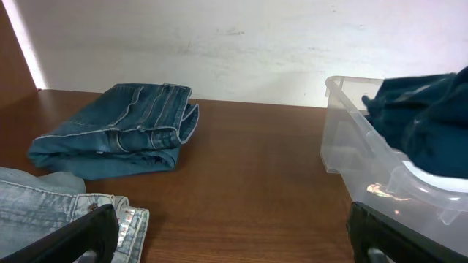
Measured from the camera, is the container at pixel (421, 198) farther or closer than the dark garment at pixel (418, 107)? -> closer
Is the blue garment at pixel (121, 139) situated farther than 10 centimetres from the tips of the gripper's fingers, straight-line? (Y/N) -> Y
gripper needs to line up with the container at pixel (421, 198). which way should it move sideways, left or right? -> right
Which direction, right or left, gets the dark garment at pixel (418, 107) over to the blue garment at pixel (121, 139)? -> left
